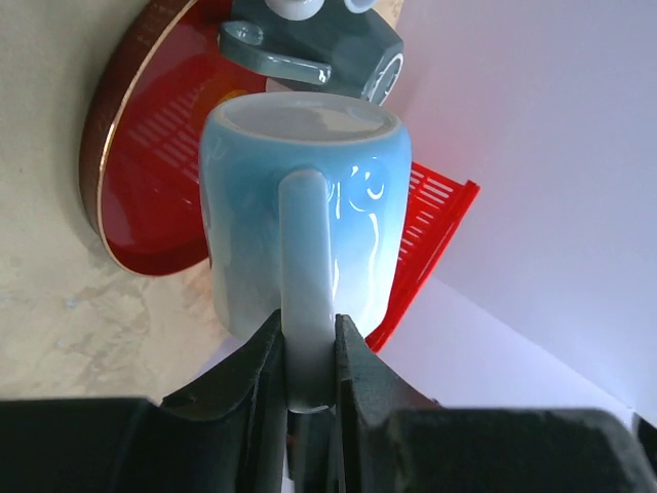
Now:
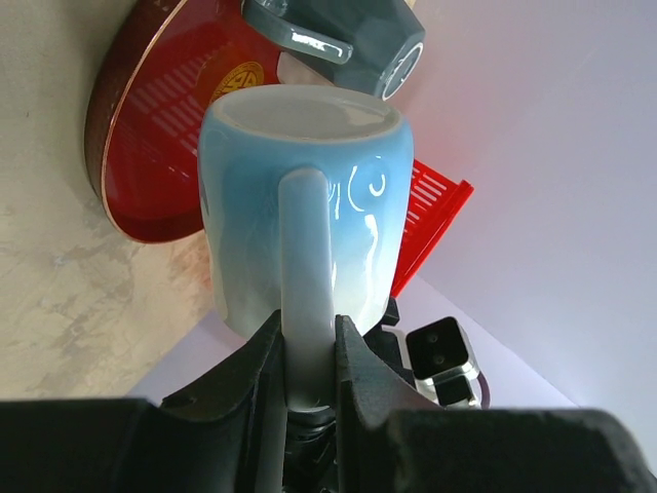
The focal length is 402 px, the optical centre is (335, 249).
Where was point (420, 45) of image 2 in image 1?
[399, 56]
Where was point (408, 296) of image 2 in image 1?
[425, 298]
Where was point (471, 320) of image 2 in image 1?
[494, 319]
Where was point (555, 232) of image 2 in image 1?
[570, 222]
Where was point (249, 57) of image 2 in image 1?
[235, 85]
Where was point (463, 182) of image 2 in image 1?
[468, 182]
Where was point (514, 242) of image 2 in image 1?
[529, 236]
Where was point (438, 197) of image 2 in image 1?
[445, 199]
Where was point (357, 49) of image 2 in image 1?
[336, 68]
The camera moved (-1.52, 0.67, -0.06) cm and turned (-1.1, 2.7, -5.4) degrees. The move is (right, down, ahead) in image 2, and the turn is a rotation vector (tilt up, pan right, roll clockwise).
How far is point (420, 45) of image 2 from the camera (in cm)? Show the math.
Match in image 1: (399, 56)
Lens distortion: small
With the camera's turn undone = (399, 56) rotated by (1.1, -2.7, 5.4) degrees = (398, 54)
Shift in x = 398 - 420 = -22 px
Pixels from centre = 398 - 335 = 63 px
Depth = (focal length × move right - pixels from centre × move ahead) / shift = (402 × (-1.52) - 63 × (-0.06)) / (-22) = (-611.04 - (-3.78)) / (-22) = -607.26 / (-22) = 27.6 cm
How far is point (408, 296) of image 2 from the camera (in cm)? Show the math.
Match in image 1: (425, 298)
Lens distortion: small
With the camera's turn undone = (425, 298) rotated by (1.1, -2.7, 5.4) degrees = (401, 297)
Shift in x = 401 - 408 = -7 px, too small to triangulate
Estimated depth ≈ 105.2 cm
